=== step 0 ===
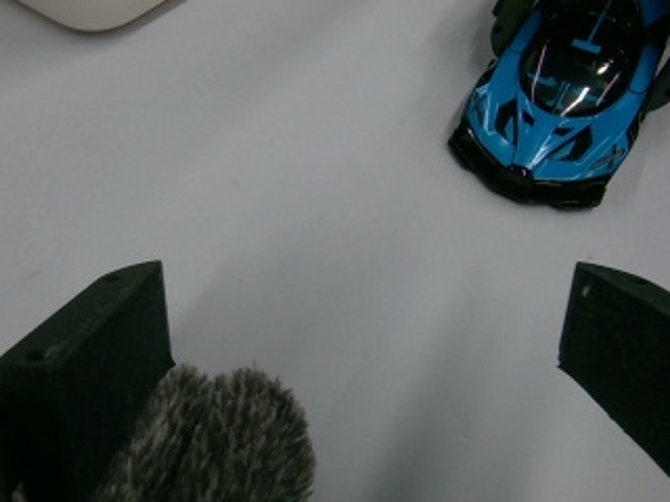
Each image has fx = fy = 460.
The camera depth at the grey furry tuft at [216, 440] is 8 centimetres.
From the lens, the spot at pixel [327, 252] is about 18 centimetres away.
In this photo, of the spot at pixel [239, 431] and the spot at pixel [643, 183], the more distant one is the spot at pixel [643, 183].
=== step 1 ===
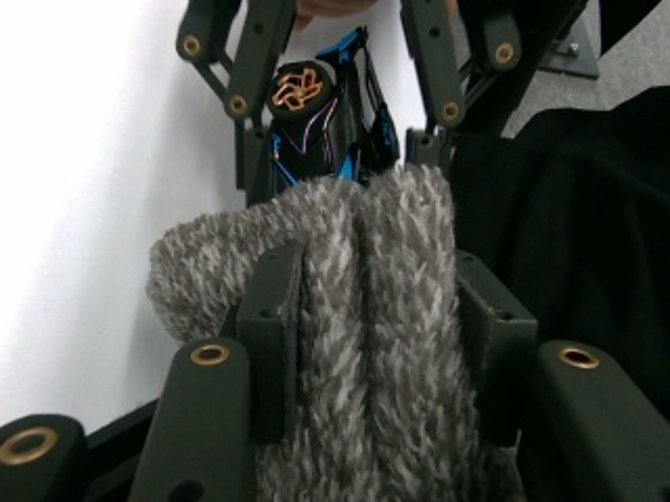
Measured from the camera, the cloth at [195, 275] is 10 centimetres away.
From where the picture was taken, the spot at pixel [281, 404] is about 7 centimetres away.
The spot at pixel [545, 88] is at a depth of 123 centimetres.
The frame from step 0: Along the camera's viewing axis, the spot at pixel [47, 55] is 24 centimetres out.
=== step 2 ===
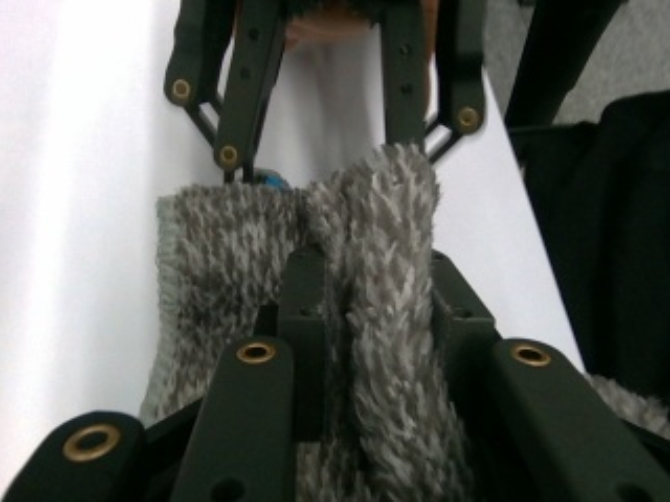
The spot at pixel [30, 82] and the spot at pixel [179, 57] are 14 centimetres apart.
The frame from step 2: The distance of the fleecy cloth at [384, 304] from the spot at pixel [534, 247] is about 15 centimetres.
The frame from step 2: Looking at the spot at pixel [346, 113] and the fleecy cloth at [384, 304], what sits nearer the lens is the fleecy cloth at [384, 304].
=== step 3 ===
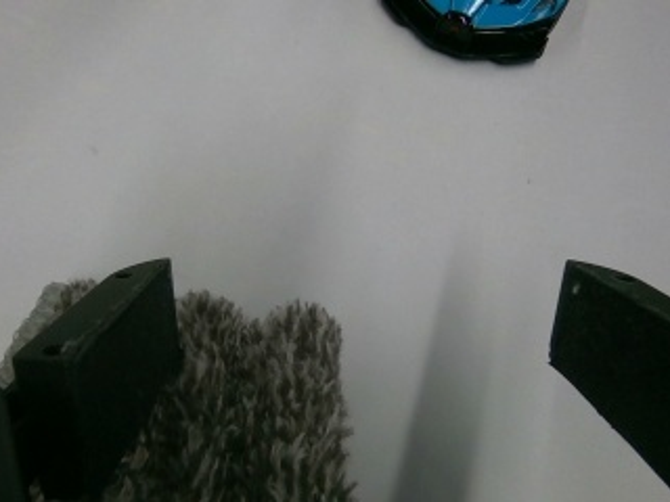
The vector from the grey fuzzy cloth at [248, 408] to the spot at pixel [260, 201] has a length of 7 centimetres.
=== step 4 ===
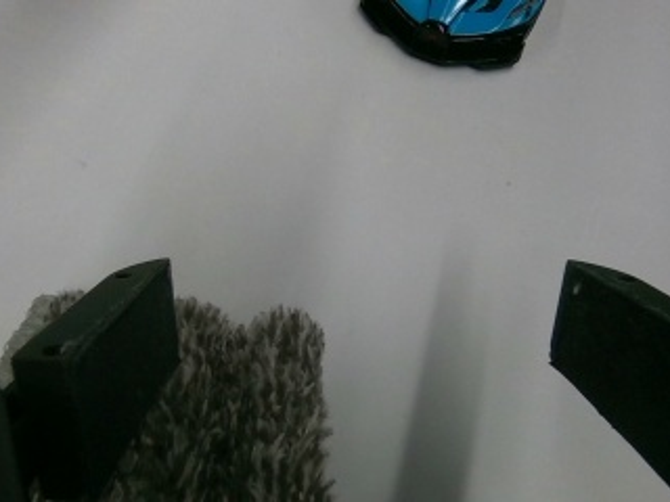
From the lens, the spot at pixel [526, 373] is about 14 centimetres away.
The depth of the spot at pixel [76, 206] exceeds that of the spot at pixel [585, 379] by 6 centimetres.
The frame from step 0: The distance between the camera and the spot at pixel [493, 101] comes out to 20 centimetres.
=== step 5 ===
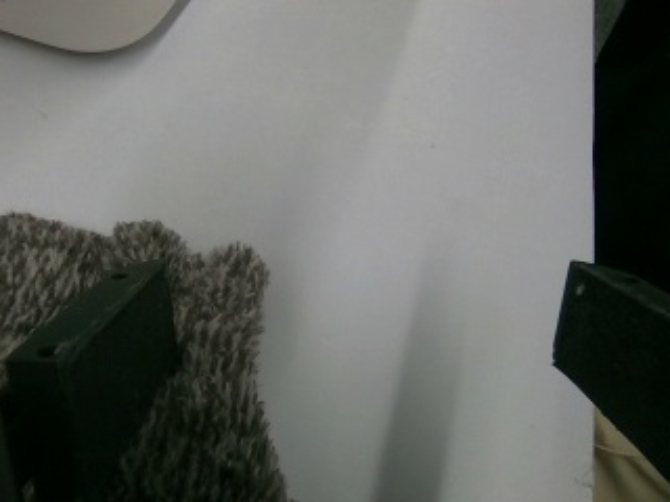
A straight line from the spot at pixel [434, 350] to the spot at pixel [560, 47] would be 16 centimetres long.
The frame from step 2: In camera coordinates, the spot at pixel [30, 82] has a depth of 21 centimetres.
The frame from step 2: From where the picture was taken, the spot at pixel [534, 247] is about 20 centimetres away.
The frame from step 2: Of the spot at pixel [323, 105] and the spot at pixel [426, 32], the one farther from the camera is the spot at pixel [323, 105].
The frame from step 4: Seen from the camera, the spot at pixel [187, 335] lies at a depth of 11 centimetres.
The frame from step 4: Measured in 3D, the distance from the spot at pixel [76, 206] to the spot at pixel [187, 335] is 8 centimetres.
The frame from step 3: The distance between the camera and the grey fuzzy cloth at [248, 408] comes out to 11 centimetres.
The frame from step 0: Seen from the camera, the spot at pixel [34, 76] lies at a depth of 24 centimetres.
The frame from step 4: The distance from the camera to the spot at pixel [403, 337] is 15 centimetres.
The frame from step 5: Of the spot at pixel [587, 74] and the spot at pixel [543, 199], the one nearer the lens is the spot at pixel [543, 199].
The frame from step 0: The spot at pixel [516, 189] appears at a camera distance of 19 centimetres.
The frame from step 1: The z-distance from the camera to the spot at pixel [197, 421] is 6 centimetres.
